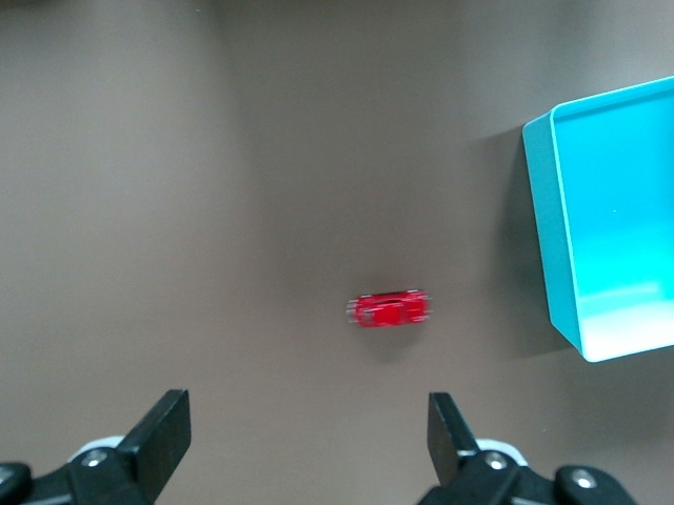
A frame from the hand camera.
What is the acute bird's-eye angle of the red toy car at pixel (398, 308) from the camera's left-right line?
6 deg
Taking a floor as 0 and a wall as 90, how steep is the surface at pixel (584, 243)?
1 deg
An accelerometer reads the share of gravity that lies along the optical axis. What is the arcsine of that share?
80 deg
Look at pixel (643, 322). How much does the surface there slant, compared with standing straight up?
0 deg
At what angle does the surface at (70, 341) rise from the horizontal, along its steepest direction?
0 deg
